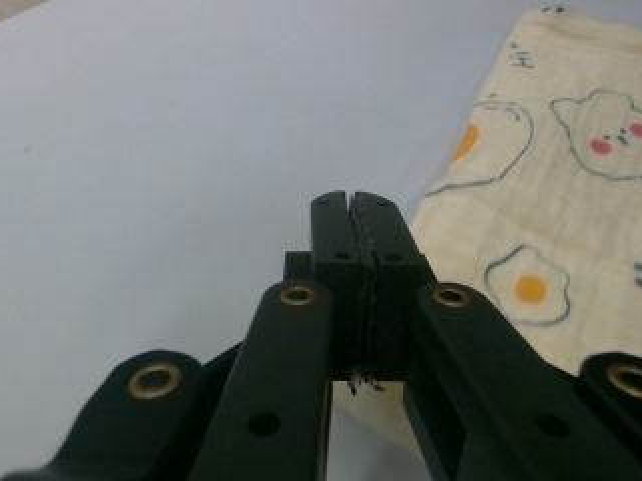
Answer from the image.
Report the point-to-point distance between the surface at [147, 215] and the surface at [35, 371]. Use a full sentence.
From the surface at [147, 215] to the surface at [35, 371] it is 72 mm.
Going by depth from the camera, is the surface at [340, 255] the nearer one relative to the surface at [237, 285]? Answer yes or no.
yes
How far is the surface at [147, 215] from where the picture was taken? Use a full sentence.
Measured from the camera, the surface at [147, 215] is 186 mm away.
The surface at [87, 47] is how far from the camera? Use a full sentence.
The distance between the lens and the surface at [87, 47] is 262 mm.
